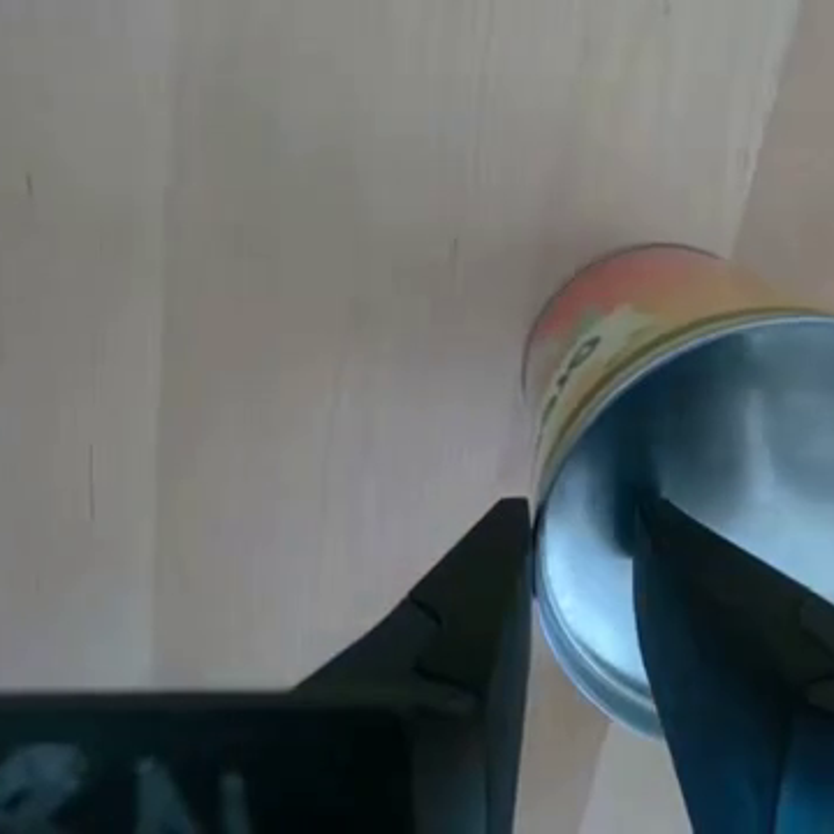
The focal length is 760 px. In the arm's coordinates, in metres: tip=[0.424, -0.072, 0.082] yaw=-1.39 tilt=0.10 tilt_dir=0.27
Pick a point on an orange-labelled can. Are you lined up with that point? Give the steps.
Orange-labelled can: at (781, 496)
Going straight down, the gripper lands at: (571, 526)
Offset right in the image ≈ 0.035 m
Offset up in the image ≈ 0.002 m
Image right, in the arm's axes = (cos(yaw), sin(yaw)) = (cos(-1.39), sin(-1.39)) = (0.180, -0.984)
Image up, in the arm's axes = (-sin(yaw), cos(yaw)) = (0.984, 0.180)
Move = offset right * image right + offset up * image up = 0.035 * (0.180, -0.984) + 0.002 * (0.984, 0.180) = (0.008, -0.034) m
Target = tip + move = (0.424, -0.072) + (0.008, -0.034) = (0.432, -0.106) m
Distance to move = sqrt(0.008^2 + (-0.034)^2) = 0.035 m
Lined up (within 0.02 m)? 0.035 >= 0.02, so no
